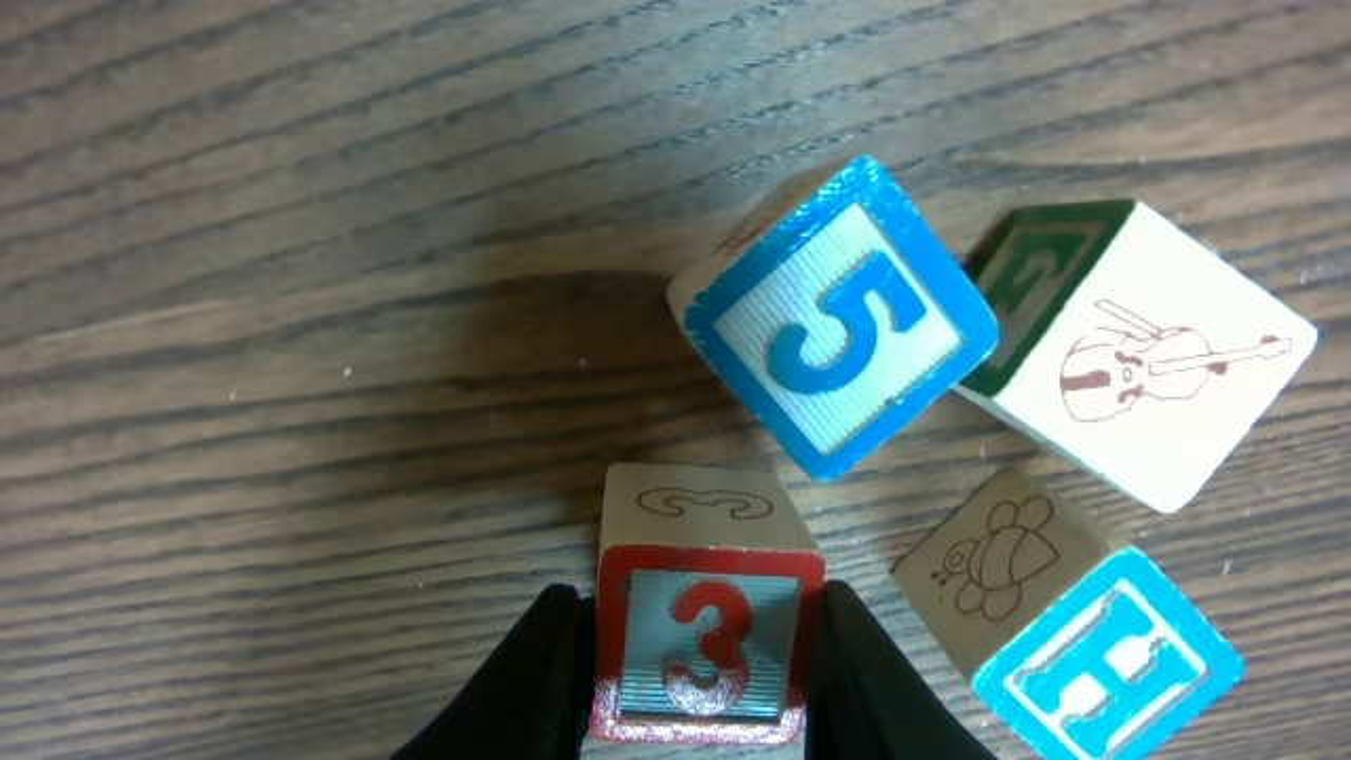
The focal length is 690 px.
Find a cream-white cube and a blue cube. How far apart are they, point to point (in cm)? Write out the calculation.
Cream-white cube: at (1151, 351), depth ≈ 8.5 cm
Blue cube: at (832, 313), depth ≈ 8.2 cm
Offset across the image ≈ 4.1 cm
Depth offset = 8.5 - 8.2 = 0.3 cm
Distance = √(offset across the image² + depth offset²) = √(4.1² + 0.3²) = 4.1 cm
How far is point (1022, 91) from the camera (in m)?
0.107
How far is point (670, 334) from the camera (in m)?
0.112
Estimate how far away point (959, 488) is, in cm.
12.2
